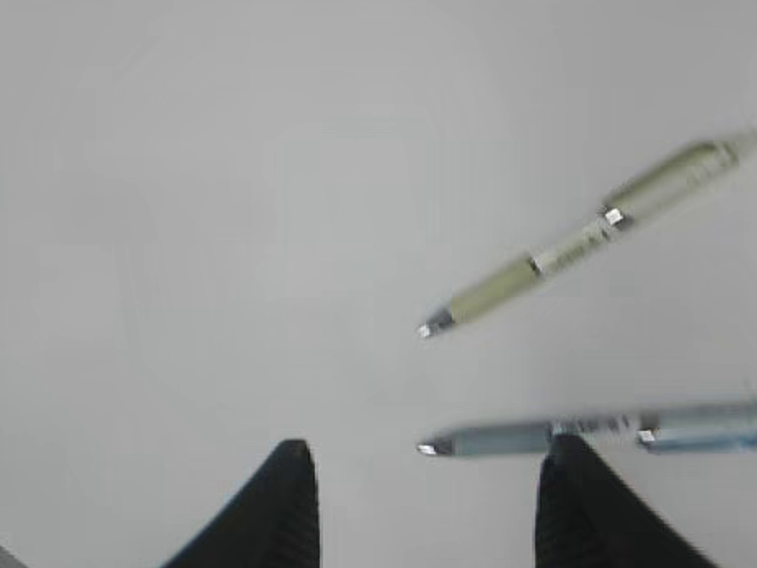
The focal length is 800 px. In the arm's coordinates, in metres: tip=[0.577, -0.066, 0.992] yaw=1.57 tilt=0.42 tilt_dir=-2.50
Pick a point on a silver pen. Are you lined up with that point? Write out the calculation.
Silver pen: pixel (746, 425)
Spot straight below the gripper: (543, 306)
Offset right in the picture ≈ 0.077 m
Offset up in the picture ≈ -0.042 m
Picture right, in the arm's axes = (cos(yaw), sin(yaw)) = (cos(1.57), sin(1.57)) = (0.001, 1.000)
Picture up, in the arm's axes = (-sin(yaw), cos(yaw)) = (-1.000, 0.001)
Move = offset right × picture right + offset up × picture up = 0.077 × (0.001, 1.000) + (-0.042) × (-1.000, 0.001) = (0.042, 0.077) m
New position = tip + move = (0.577, -0.066) + (0.042, 0.077) = (0.619, 0.011) m
Length of the move = √(0.042² + 0.077²) = 0.088 m
Lined up (within 0.02 m)? 0.088 ≥ 0.02, so no
